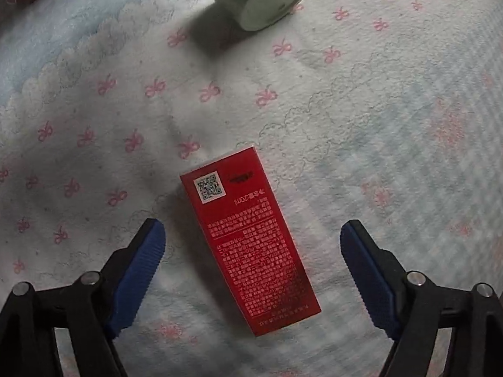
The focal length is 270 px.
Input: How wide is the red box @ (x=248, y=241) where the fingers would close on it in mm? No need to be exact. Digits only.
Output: 41
